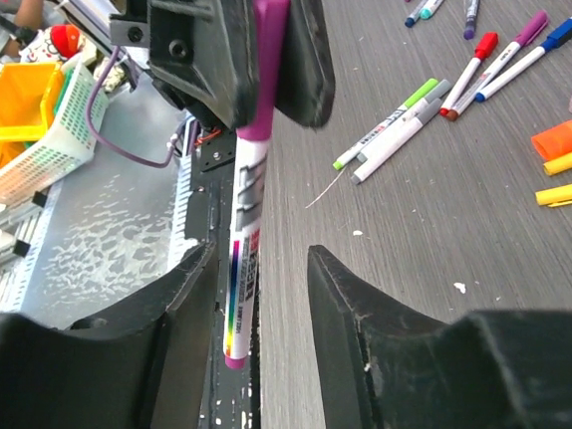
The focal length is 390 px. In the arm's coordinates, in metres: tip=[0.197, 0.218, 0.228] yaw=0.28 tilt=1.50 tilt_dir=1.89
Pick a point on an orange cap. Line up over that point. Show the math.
Orange cap: pixel (568, 136)
Spot straight below the gripper: (262, 252)
Error right in the image ≈ 0.171 m
Error up in the image ≈ 0.153 m
Image right, in the arm's axes = (cos(yaw), sin(yaw)) = (cos(0.28), sin(0.28)) = (0.961, 0.276)
Image up, in the arm's axes = (-sin(yaw), cos(yaw)) = (-0.276, 0.961)
Move = error right × image right + error up × image up = 0.171 × (0.961, 0.276) + 0.153 × (-0.276, 0.961) = (0.122, 0.194) m
Target = tip + move = (0.197, 0.218) + (0.122, 0.194) = (0.319, 0.412) m
Distance to move = √(0.122² + 0.194²) = 0.229 m
Lined up before moving (within 0.02 m)? 0.229 ≥ 0.02, so no
